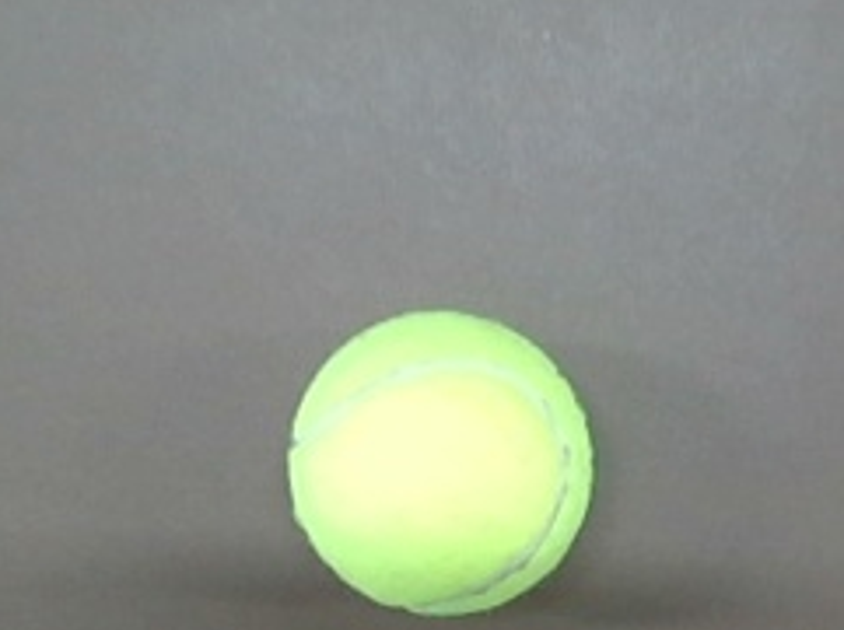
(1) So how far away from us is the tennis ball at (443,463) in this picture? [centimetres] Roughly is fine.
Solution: 28
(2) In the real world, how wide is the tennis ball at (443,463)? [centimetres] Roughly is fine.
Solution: 6
